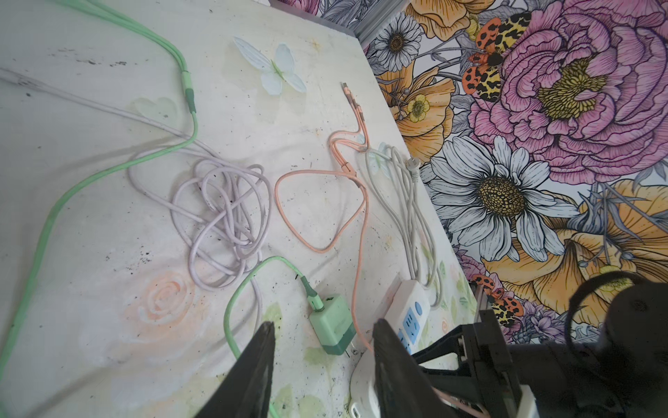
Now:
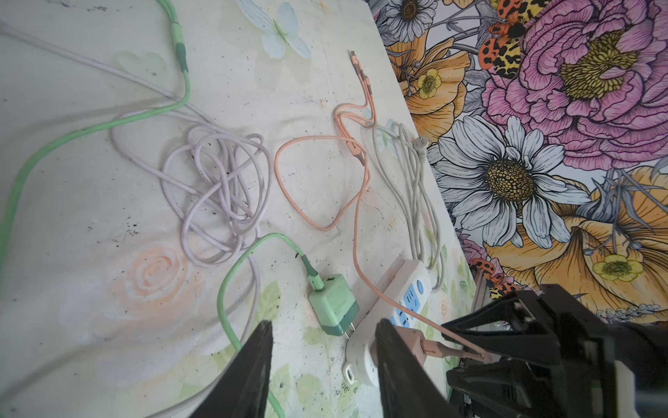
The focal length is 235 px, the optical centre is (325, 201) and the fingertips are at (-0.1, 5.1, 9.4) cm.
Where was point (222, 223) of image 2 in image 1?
[227, 248]
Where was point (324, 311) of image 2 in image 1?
[324, 330]
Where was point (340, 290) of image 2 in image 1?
[339, 309]
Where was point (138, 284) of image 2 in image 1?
[150, 309]
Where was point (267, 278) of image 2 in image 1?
[269, 299]
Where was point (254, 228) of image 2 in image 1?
[256, 252]
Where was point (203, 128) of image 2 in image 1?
[209, 161]
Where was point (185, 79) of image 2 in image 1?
[193, 119]
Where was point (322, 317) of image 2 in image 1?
[322, 337]
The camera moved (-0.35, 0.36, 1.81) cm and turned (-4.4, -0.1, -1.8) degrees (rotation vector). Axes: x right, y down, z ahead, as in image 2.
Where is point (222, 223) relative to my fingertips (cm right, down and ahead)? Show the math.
In image 1: (227, 248)
Lens distortion: small
Corrected for the turn = (227, 248) rotated by (4.4, 0.1, 1.8) degrees = (228, 226)
Shift in x = 228 - 222 = 6 px, too small to triangulate
Depth by eye ≈ 21.0 cm
Right of the camera ≈ -9.2 cm
Down from the camera ≈ 1.8 cm
From the fingertips = (right, down, depth) - fingertips = (-9.2, 1.8, 21.0) - (-0.1, 5.1, 9.4) = (-9.1, -3.3, 11.6) cm
Is that point where the fingertips would close? no
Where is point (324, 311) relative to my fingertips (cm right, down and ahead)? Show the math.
In image 1: (324, 330)
Lens distortion: small
Corrected for the turn = (324, 330) rotated by (4.4, 0.1, 1.8) degrees = (321, 307)
Shift in y = 307 - 311 = -4 px, too small to triangulate
Depth by eye ≈ 23.7 cm
Right of the camera ≈ -0.1 cm
Down from the camera ≈ 10.4 cm
From the fingertips = (right, down, depth) - fingertips = (-0.1, 10.4, 23.7) - (-0.1, 5.1, 9.4) = (0.0, 5.3, 14.3) cm
Is that point where the fingertips would close? no
